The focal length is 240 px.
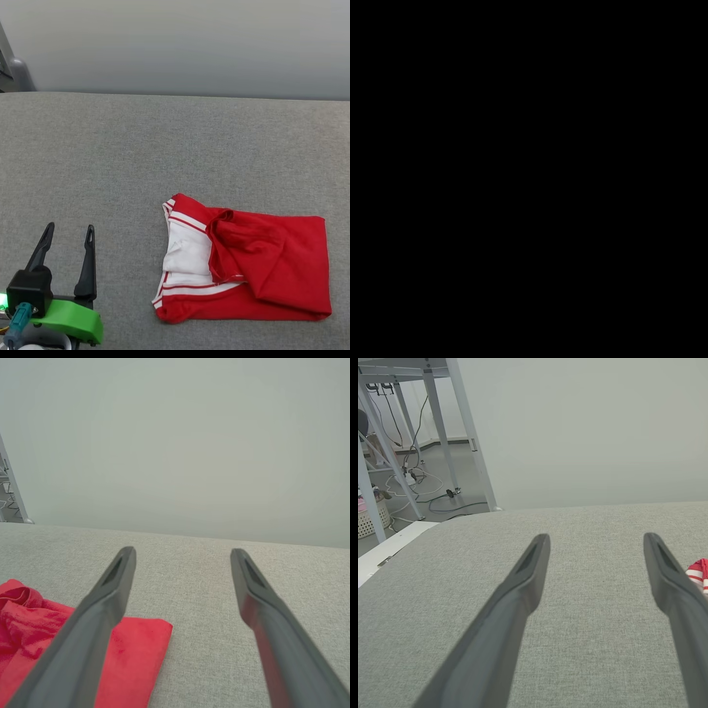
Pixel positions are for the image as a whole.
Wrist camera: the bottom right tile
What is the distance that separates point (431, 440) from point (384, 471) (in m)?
0.819

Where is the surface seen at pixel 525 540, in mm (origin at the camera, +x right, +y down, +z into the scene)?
(-11, 12, 381)

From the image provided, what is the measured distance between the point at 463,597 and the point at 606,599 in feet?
0.554

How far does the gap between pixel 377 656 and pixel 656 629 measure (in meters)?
0.275

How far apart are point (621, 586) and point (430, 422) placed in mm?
3251

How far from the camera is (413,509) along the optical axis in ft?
4.638

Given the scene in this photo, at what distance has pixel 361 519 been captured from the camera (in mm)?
1301

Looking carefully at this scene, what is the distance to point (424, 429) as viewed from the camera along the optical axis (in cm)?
295.7

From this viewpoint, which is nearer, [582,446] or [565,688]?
[565,688]

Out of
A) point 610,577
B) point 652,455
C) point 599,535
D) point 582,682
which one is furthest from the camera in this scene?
point 652,455

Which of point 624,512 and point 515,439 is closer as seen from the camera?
point 624,512

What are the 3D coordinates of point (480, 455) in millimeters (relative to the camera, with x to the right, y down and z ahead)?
(-146, -222, 716)

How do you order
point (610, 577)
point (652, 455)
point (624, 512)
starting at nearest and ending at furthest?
1. point (610, 577)
2. point (624, 512)
3. point (652, 455)

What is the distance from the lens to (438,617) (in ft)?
0.959

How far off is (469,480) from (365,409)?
789 millimetres

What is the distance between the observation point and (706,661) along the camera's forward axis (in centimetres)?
5.1

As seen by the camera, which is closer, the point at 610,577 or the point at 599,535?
the point at 610,577

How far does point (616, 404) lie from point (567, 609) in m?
0.506

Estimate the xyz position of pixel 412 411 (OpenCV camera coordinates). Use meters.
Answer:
(-1.254, -1.294, 2.741)

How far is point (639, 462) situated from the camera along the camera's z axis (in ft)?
1.926

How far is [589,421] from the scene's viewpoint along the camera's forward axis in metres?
0.572

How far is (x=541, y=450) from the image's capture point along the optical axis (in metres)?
0.653

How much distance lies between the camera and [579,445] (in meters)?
0.612
